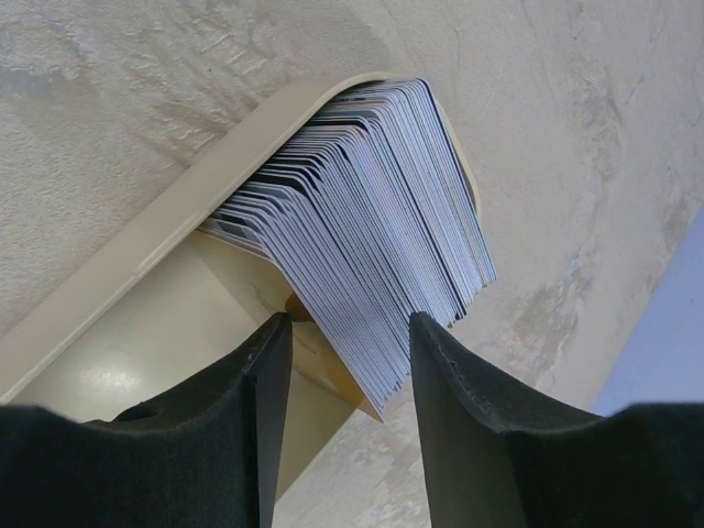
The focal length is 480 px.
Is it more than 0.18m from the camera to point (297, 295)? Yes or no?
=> no
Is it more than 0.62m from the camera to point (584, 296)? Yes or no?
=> no
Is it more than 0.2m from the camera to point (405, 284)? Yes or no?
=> no
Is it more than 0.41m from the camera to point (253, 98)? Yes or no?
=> no
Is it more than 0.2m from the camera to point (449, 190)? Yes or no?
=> no
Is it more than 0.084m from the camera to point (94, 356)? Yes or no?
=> yes
